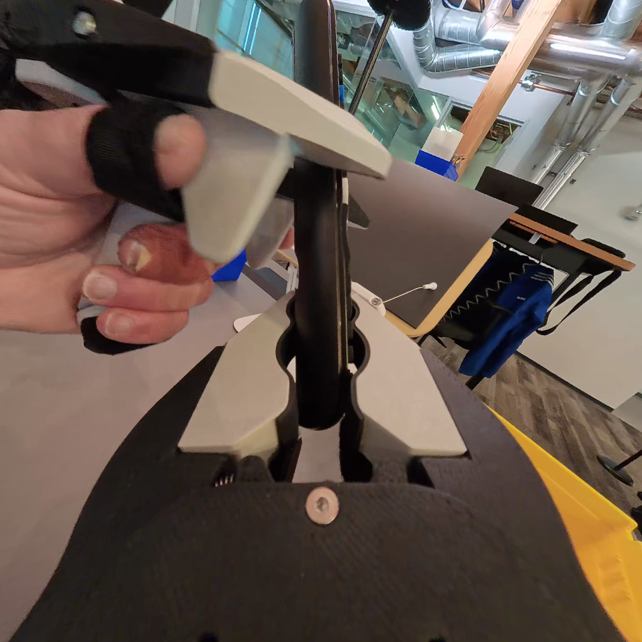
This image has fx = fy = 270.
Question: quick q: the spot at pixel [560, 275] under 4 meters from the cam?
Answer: Yes

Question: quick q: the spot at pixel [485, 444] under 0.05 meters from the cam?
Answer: No

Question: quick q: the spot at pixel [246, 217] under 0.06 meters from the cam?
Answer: No

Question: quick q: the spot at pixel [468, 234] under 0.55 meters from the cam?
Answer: Yes

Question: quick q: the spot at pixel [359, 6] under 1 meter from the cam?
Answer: No

